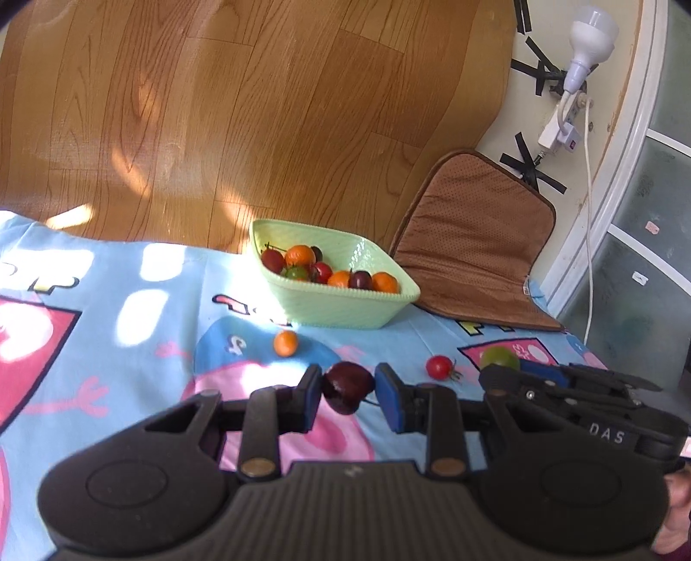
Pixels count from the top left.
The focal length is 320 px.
range to the wood-grain vinyl backdrop seen at (142, 86): 266 millimeters.
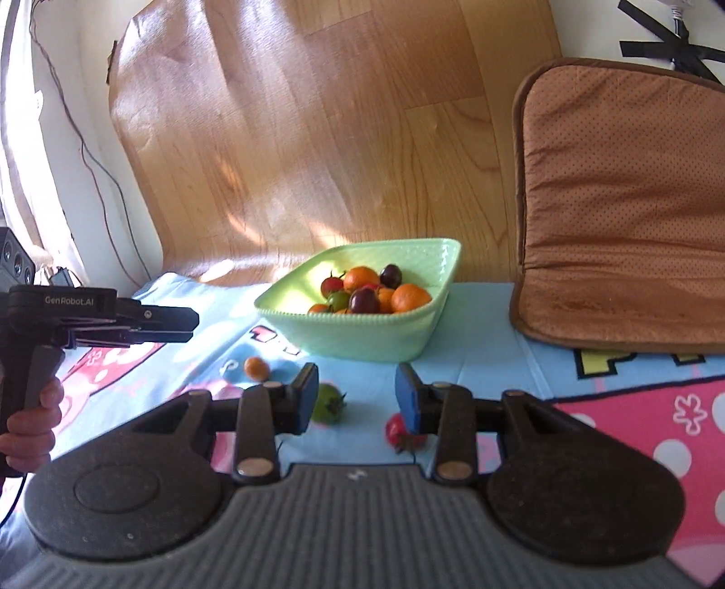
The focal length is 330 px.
range to the spot at pixel (223, 553): 34 millimeters.
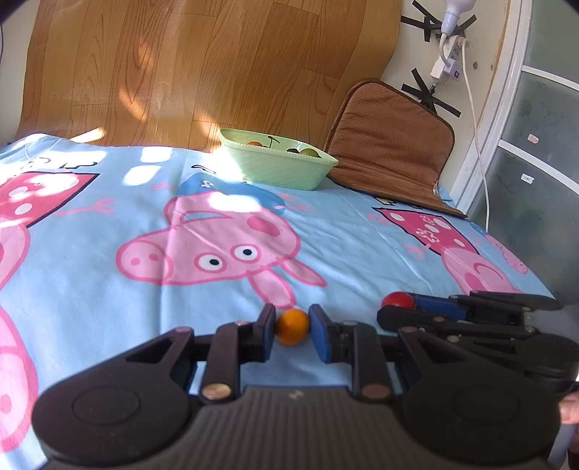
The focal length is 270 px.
range to the pale green basket seen at (278, 163): 349 millimeters.
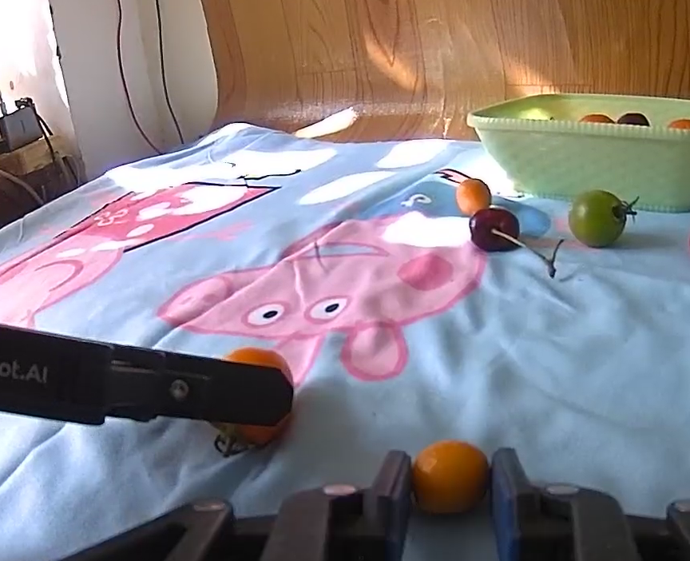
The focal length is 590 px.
range to the spot at pixel (186, 200): 514 millimeters.
